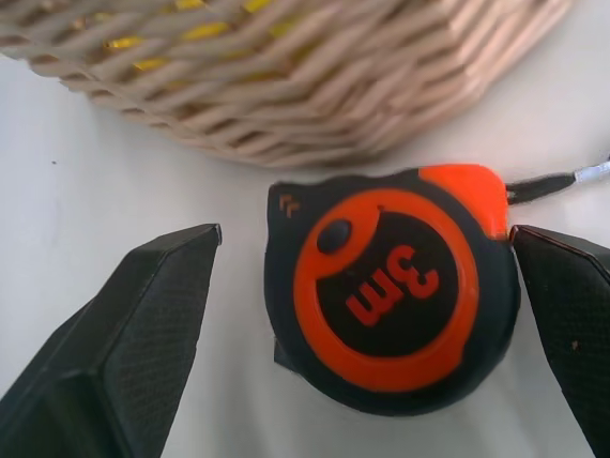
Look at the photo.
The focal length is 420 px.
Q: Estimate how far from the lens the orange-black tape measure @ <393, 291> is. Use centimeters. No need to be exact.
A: 9 cm
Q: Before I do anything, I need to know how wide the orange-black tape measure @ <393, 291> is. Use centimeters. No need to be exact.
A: 6 cm
